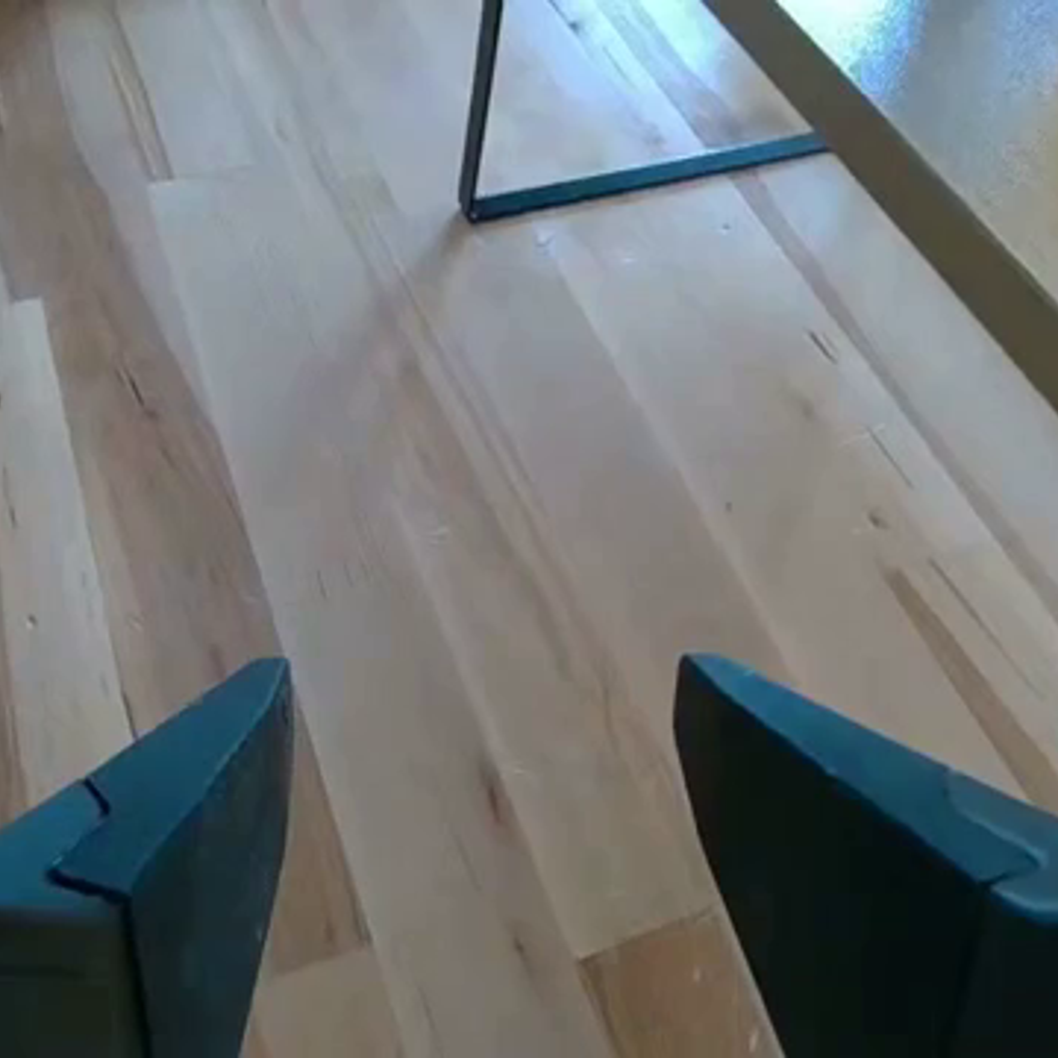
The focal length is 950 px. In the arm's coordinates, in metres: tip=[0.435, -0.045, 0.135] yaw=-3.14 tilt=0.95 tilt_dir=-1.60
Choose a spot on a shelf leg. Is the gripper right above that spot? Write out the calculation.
Shelf leg: at (480, 121)
Where the gripper would land: (425, 933)
Offset right in the image ≈ 0.017 m
Offset up in the image ≈ 0.256 m
Image right, in the arm's axes = (cos(yaw), sin(yaw)) = (cos(-3.14), sin(-3.14)) = (-1.000, -0.002)
Image up, in the arm's axes = (-sin(yaw), cos(yaw)) = (0.002, -1.000)
Move = offset right × image right + offset up × image up = 0.017 × (-1.000, -0.002) + 0.256 × (0.002, -1.000) = (-0.016, -0.256) m
Goal = tip + move = (0.435, -0.045) + (-0.016, -0.256) = (0.419, -0.301) m
Length of the move = √((-0.016)² + (-0.256)²) = 0.256 m
Lined up (within 0.02 m)? 0.256 ≥ 0.02, so no
